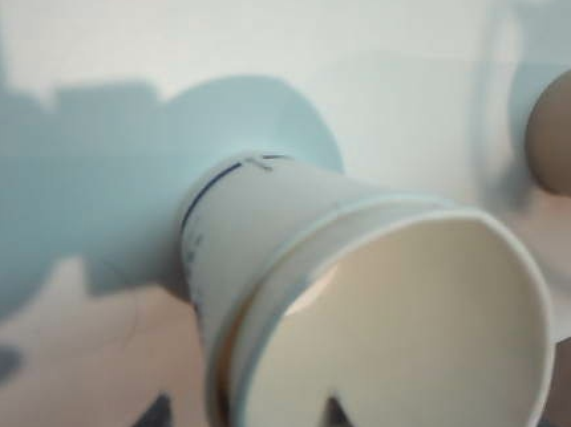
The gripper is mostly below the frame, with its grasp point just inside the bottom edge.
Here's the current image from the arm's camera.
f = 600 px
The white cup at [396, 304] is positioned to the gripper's right.
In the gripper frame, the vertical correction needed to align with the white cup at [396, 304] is 0.038 meters down.
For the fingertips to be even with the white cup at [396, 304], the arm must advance 0.072 meters.
